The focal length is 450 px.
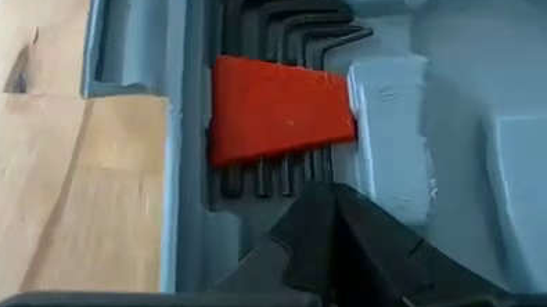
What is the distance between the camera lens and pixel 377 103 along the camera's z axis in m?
0.105

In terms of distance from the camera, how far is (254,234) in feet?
0.346

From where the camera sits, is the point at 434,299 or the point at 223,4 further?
the point at 223,4

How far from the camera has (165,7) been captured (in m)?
0.109

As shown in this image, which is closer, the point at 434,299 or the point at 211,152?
the point at 434,299

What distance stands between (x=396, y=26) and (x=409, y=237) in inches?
2.59

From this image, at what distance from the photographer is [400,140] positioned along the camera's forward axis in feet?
0.334

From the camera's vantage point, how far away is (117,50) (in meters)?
0.106

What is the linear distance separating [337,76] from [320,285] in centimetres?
6.2

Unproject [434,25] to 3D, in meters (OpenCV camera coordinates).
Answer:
(0.044, -0.035, 0.120)

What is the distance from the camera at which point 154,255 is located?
0.108 m

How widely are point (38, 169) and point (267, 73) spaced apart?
0.206ft

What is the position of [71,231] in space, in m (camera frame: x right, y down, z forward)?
(-0.049, 0.019, 0.111)

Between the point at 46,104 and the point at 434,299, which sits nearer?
the point at 434,299

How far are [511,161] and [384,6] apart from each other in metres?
0.051

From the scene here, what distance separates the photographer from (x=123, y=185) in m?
0.113

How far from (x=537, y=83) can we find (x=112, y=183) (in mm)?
112

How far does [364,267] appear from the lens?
0.074 m

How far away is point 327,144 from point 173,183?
0.125 feet

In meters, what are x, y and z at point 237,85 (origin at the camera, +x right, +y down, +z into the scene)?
(-0.009, -0.017, 0.110)

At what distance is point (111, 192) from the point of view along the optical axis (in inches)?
4.44
